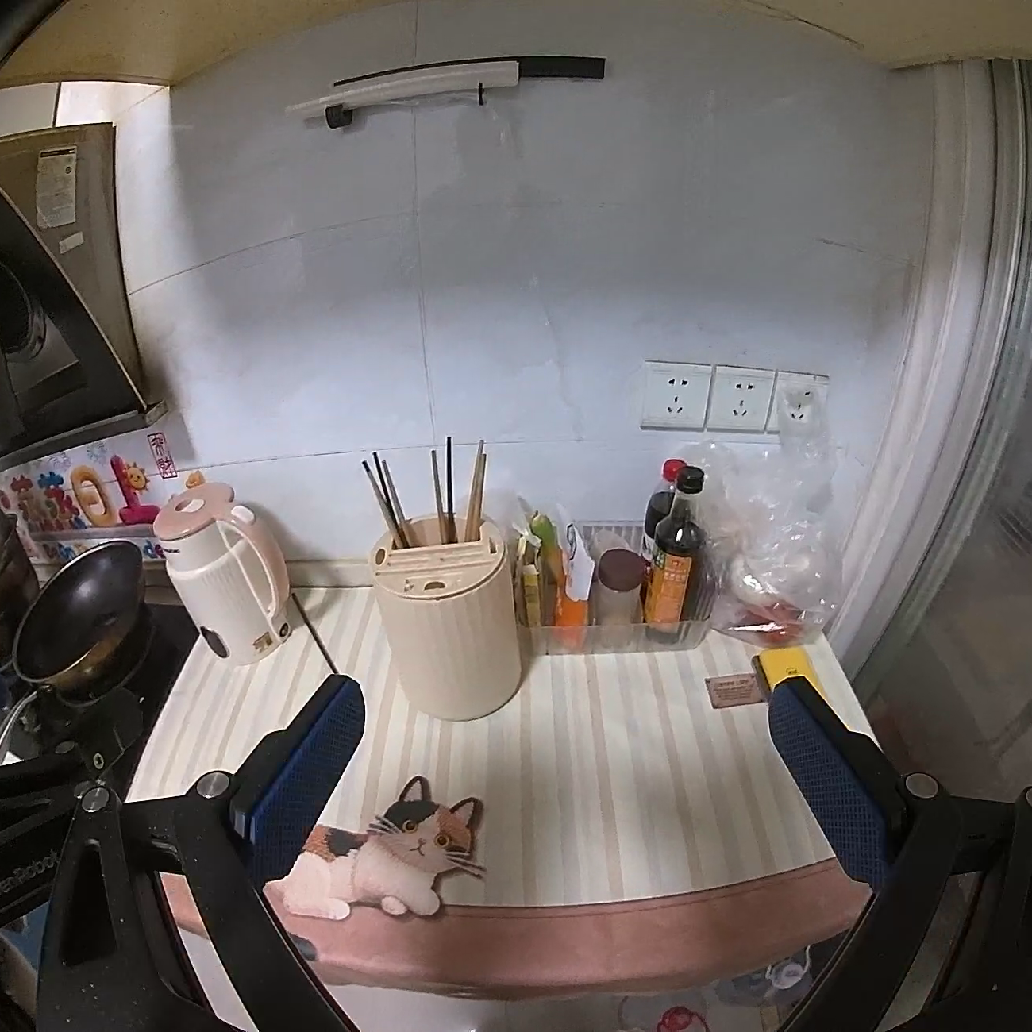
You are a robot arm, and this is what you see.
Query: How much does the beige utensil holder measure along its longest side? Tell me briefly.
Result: Somewhere around 228 mm.
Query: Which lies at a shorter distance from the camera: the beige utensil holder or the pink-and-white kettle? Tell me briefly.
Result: The beige utensil holder, it seems.
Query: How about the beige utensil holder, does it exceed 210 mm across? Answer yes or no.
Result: No.
